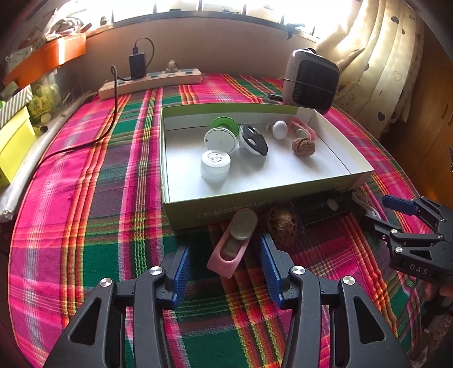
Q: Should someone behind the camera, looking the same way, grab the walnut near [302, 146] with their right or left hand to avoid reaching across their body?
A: right
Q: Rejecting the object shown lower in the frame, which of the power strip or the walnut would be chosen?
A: the power strip
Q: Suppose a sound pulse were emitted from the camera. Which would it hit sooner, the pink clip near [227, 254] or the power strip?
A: the pink clip
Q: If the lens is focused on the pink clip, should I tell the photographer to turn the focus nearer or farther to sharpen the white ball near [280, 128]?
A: farther
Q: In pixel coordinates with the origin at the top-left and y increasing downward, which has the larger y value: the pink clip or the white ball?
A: the pink clip
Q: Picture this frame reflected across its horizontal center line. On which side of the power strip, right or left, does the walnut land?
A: right
